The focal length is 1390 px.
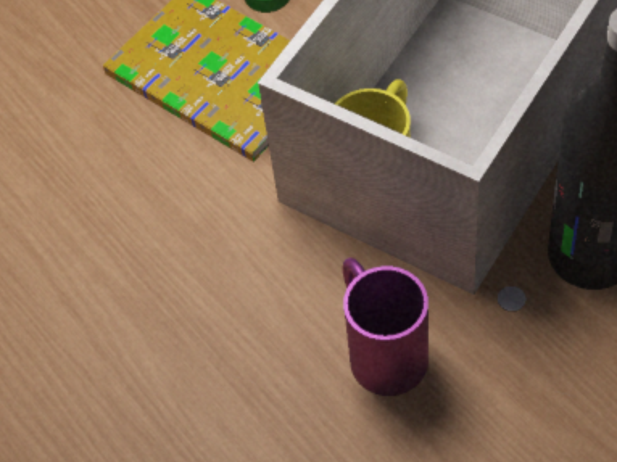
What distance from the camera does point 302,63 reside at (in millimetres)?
1149

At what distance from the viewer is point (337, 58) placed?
3.969 feet

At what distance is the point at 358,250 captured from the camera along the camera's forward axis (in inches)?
48.13

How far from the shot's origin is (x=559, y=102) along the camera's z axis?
1.170 metres

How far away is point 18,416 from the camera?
116.0 cm

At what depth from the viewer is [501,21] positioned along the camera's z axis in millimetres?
1350

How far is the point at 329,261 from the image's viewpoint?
1.218m

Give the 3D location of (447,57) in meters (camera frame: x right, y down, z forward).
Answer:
(0.133, -0.168, 1.331)

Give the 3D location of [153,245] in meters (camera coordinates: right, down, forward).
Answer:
(-0.137, 0.013, 1.242)

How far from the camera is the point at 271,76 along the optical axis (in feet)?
3.667

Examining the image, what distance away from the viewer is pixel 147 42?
1354mm
